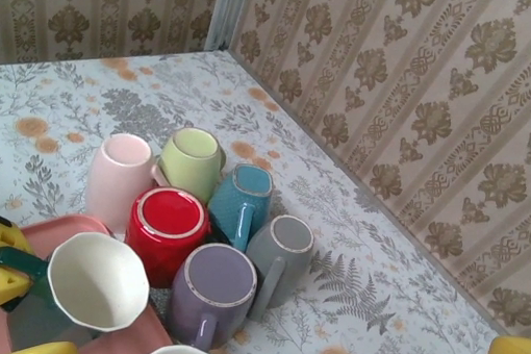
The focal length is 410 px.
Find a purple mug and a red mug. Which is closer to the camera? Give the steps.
Purple mug: pixel (210, 299), depth ≈ 38.2 cm
Red mug: pixel (169, 223), depth ≈ 42.3 cm
Depths: 38.2 < 42.3
Closer to the camera: purple mug
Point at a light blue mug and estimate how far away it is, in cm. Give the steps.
Position in the image: (238, 205)
Endpoints: (222, 232), (265, 171)
Size in pixels = sqrt((265 - 222)^2 + (232 - 171)^2) = 75 px
Real size ≈ 9.0 cm
Distance from the camera = focal length * real size / size in pixels = 410 * 9.0 / 75 = 49.2 cm
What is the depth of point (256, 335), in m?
0.469
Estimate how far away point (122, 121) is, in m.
0.619
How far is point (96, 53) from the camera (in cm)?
77.2
